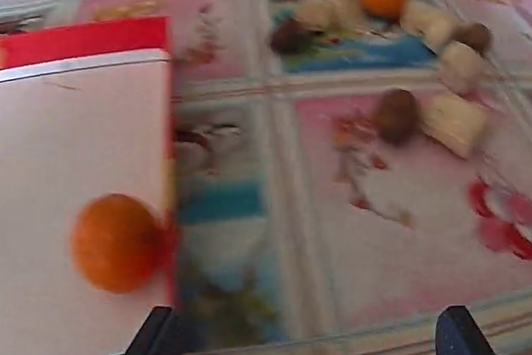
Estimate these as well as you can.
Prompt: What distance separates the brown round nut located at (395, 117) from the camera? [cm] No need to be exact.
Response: 20

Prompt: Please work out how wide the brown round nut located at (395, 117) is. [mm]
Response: 22

